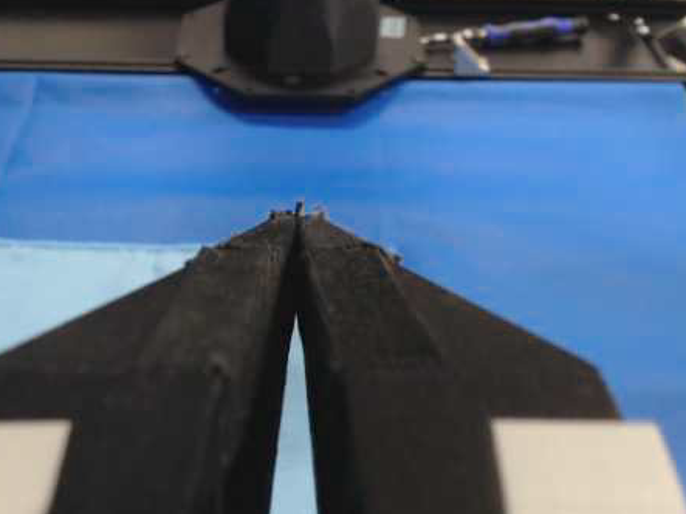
Input: Please tell me whether the point at (609, 203) or the point at (485, 285) is farther from the camera.
Output: When the point at (609, 203) and the point at (485, 285) are compared by camera distance, the farther is the point at (609, 203).
Input: Who's farther from the camera here, the point at (321, 39) or the point at (203, 234)?
Output: Between the point at (203, 234) and the point at (321, 39), the one that lies farther from the camera is the point at (321, 39).
Input: Tell me the distance from the camera to the point at (214, 174). [centimetres]
Output: Seen from the camera, the point at (214, 174) lies at a depth of 70 cm.
Input: Where along the depth axis is the point at (378, 219), counting from the camera (centimetres)?
Output: The camera is separated from the point at (378, 219) by 66 cm.
Input: Tell me the distance from the viewpoint to the point at (197, 155). [centimetres]
Output: From the viewpoint of this photo, the point at (197, 155) is 72 cm away.
